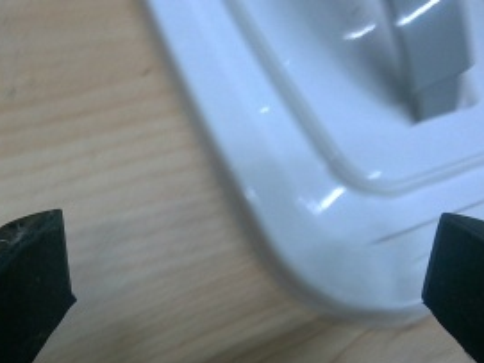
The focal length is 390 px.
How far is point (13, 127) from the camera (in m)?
0.148
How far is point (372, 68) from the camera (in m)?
0.158
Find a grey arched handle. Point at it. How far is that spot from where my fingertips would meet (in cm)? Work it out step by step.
Where the fingertips would meet: at (243, 240), depth ≈ 11.4 cm
Grey arched handle: at (427, 20), depth ≈ 12.8 cm
Forward = object depth - fingertip depth = 12.8 - 11.4 = 1.4 cm
Right of the fingertips ≈ 6.3 cm
Down from the fingertips ≈ -7.2 cm
Straight-line distance = sqrt(forward^2 + right^2 + down^2) = sqrt(1.4^2 + 6.3^2 + (-7.2)^2) = 9.7 cm
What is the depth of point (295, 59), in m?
0.159
